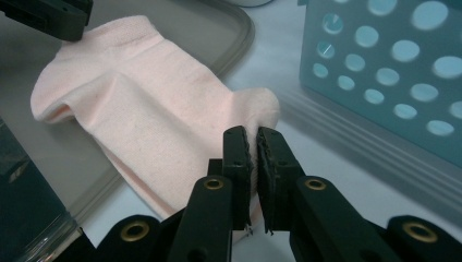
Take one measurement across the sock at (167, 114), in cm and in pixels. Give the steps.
True span ≈ 8.5 cm
Edge pixels: (127, 183), (198, 62)
Span in pixels = √((198 − 127)² + (183 − 62)²) = 140 px
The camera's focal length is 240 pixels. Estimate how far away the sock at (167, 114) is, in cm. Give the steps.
Depth = focal length × true span ÷ span in pixels = 240 × 8.5 ÷ 140 = 14.6 cm
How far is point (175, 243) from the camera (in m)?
0.05
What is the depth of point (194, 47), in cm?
18.1
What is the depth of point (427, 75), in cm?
9.1
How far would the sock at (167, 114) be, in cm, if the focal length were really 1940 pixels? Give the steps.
Depth = focal length × true span ÷ span in pixels = 1940 × 8.5 ÷ 140 = 117.8 cm
